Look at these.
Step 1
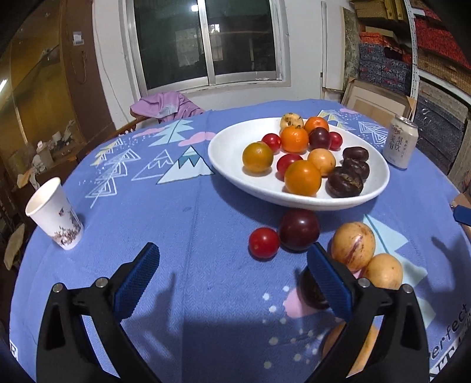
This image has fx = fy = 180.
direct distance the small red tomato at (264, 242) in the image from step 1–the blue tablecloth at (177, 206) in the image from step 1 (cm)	12.2
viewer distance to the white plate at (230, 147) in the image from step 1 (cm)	26.9
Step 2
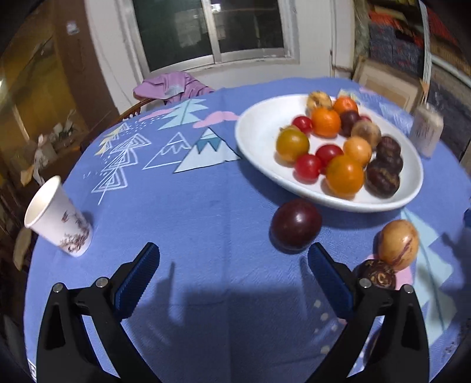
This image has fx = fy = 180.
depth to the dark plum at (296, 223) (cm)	11.7
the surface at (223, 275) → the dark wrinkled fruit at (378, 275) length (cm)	11.9
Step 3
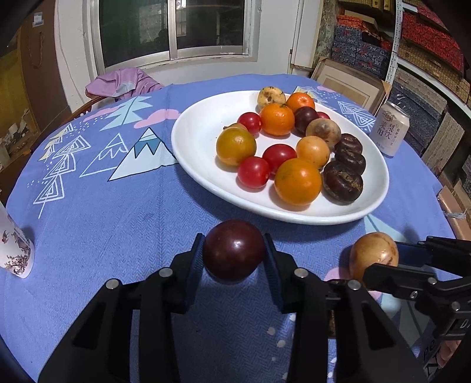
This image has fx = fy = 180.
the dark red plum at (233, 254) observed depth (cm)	9.4
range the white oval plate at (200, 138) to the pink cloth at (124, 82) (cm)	84.5
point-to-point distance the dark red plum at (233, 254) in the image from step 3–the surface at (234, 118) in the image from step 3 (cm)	20.6
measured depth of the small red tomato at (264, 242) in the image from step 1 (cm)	14.1
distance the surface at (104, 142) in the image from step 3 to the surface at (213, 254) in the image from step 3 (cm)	25.7
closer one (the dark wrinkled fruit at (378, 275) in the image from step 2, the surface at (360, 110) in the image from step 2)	dark wrinkled fruit at (378, 275) in the image from step 2
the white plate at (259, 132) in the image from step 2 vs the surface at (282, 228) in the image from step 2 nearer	surface at (282, 228) in the image from step 2
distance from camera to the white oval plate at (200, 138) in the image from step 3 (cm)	19.7
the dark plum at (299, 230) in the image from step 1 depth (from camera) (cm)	14.3
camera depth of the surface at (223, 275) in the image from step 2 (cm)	13.2
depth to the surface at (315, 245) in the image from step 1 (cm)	10.1
